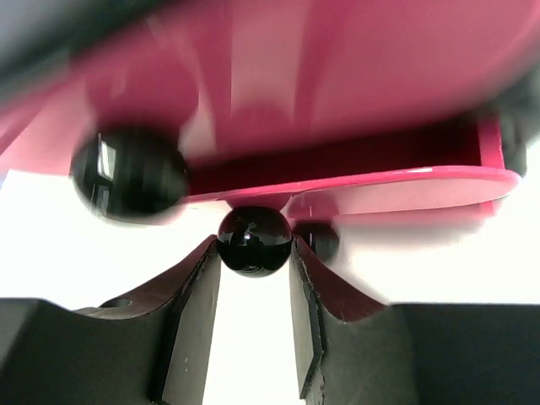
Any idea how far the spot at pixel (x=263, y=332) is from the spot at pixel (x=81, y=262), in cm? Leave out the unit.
24.6

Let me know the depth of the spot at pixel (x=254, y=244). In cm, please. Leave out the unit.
12.6

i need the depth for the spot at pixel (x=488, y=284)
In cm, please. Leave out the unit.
16.7

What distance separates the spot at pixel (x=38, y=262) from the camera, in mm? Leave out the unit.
415

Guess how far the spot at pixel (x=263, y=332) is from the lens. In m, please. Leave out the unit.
0.230

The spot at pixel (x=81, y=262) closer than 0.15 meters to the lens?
No

